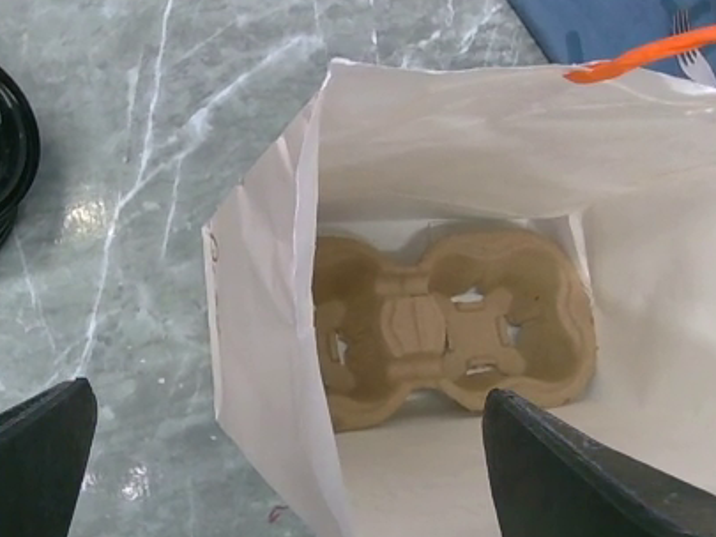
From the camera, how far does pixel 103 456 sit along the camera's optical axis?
0.370 m

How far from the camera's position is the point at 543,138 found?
9.61 inches

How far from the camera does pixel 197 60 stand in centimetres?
40.1

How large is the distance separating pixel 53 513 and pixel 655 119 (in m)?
0.201

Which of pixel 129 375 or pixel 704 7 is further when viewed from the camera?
pixel 704 7

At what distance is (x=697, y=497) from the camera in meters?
0.090

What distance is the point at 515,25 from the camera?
46.9 centimetres

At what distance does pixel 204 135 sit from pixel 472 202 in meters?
0.157

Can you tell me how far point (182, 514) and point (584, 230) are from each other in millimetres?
283

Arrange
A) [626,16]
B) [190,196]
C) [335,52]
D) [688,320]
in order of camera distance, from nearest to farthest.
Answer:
[688,320] → [190,196] → [335,52] → [626,16]

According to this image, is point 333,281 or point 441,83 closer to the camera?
point 441,83

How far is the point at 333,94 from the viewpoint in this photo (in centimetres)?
15.6

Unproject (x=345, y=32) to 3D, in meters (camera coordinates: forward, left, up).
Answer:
(0.432, 0.008, 0.143)

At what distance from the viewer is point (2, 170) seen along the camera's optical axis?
1.011ft

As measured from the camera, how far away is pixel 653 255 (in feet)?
1.156

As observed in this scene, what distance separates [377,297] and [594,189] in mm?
124

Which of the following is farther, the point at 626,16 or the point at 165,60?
the point at 626,16

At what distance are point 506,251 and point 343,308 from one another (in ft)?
0.333

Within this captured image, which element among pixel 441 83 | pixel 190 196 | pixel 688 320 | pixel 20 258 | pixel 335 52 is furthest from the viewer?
pixel 335 52

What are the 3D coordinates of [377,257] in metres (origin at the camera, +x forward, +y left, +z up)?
(0.391, -0.010, 0.006)

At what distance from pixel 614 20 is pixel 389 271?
24.5 centimetres

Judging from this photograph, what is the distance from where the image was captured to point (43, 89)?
14.70 inches

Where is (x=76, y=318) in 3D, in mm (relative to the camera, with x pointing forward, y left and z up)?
(371, 155, -28)
